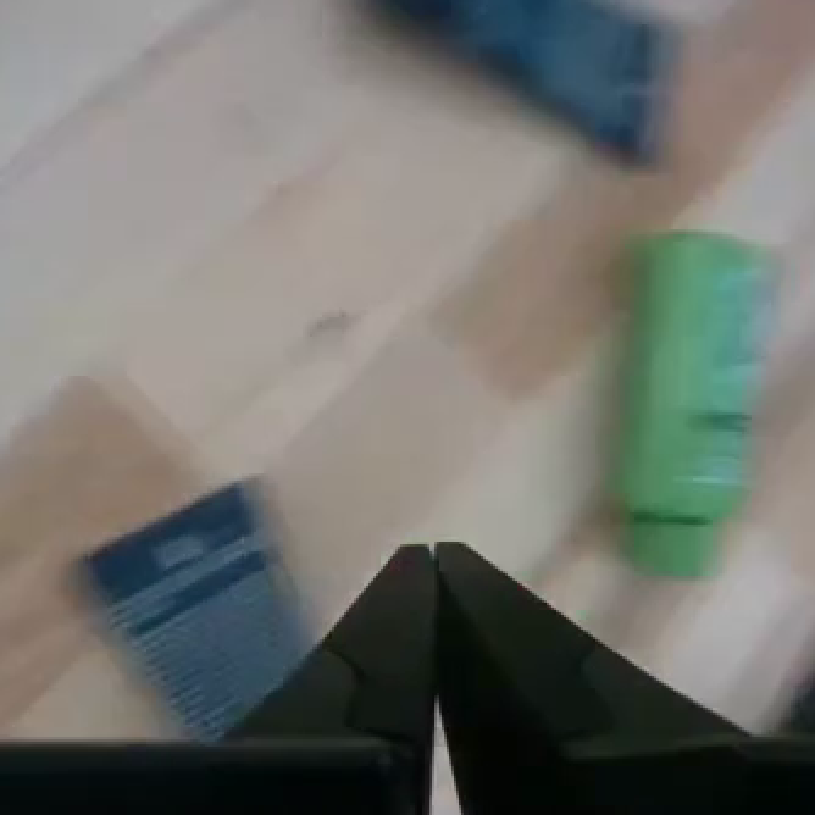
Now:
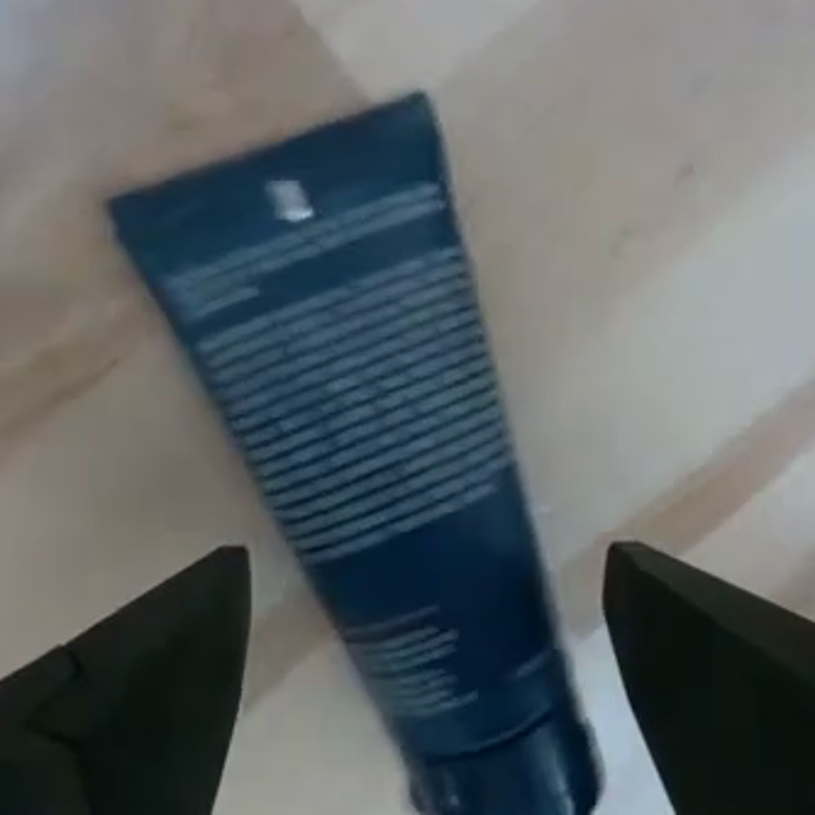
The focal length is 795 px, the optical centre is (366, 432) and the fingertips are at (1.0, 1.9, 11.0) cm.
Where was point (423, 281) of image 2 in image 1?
[252, 589]
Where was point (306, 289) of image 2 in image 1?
[198, 598]
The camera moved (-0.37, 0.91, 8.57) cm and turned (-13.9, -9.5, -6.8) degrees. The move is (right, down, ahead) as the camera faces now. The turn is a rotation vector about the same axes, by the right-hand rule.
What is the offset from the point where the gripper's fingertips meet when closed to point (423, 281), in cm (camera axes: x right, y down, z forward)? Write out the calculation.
Match in image 1: (252, 589)
Lens distortion: small
Corrected for the turn = (252, 589) rotated by (13.9, 9.5, 6.8) degrees = (380, 387)
Disparity in y = 387 − 281 = 106 px
Pixels from centre = 387 − 432 = -45 px
Depth = (focal length × move down − pixels from centre × move ahead) ÷ disparity = (795 × 0.91 − (-45) × 8.57) ÷ 106 = (723.45 − (-385.65)) ÷ 106 = 1109.1 ÷ 106 = 10.5 cm
Right of the camera = (x − centre x) × depth ÷ focal length = (423 − 366) × 10.5 ÷ 795 = 0.8 cm
Down from the camera = (y − centre y) × depth ÷ focal length = (281 − 432) × 10.5 ÷ 795 = -2.0 cm
Offset = (right, down, depth) − fingertips = (0.8, -2.0, 10.5) − (1.0, 1.9, 11.0) = (-0.2, -3.9, -0.5) cm
Between the fingers? no
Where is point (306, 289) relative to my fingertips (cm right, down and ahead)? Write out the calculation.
Match in image 1: (198, 598)
Lens distortion: small
Corrected for the turn = (198, 598) rotated by (13.9, 9.5, 6.8) degrees = (328, 389)
Disparity in y = 389 − 289 = 100 px
Pixels from centre = 389 − 432 = -43 px
Depth = (focal length × move down − pixels from centre × move ahead) ÷ disparity = (795 × 0.91 − (-43) × 8.57) ÷ 100 = (723.45 − (-368.51)) ÷ 100 = 1091.96 ÷ 100 = 10.9 cm
Right of the camera = (x − centre x) × depth ÷ focal length = (306 − 366) × 10.9 ÷ 795 = -0.8 cm
Down from the camera = (y − centre y) × depth ÷ focal length = (289 − 432) × 10.9 ÷ 795 = -2.0 cm
Offset = (right, down, depth) − fingertips = (-0.8, -2.0, 10.9) − (1.0, 1.9, 11.0) = (-1.8, -3.9, -0.1) cm
Between the fingers? no
